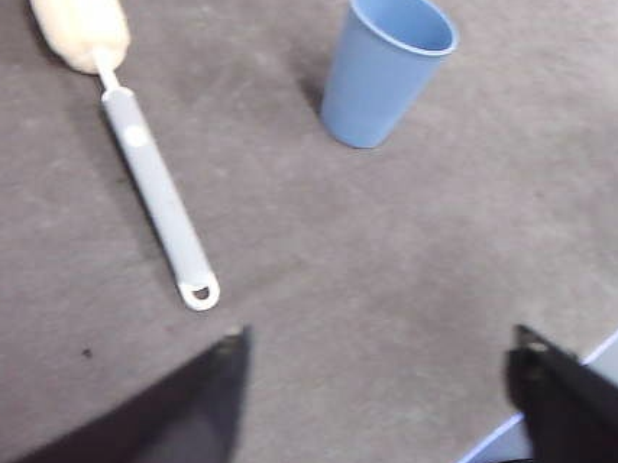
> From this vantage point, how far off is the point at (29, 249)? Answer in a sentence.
Along the camera's viewing axis, the point at (29, 249) is 38 centimeters out.
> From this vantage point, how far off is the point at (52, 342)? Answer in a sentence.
Along the camera's viewing axis, the point at (52, 342) is 35 centimeters out.
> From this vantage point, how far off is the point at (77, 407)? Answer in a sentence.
Along the camera's viewing axis, the point at (77, 407) is 33 centimeters out.
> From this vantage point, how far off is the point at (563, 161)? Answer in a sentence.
Along the camera's viewing axis, the point at (563, 161) is 62 centimeters out.
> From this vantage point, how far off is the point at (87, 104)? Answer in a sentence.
Along the camera's viewing axis, the point at (87, 104) is 46 centimeters out.
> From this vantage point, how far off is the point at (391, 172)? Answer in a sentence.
Along the camera's viewing axis, the point at (391, 172) is 52 centimeters out.
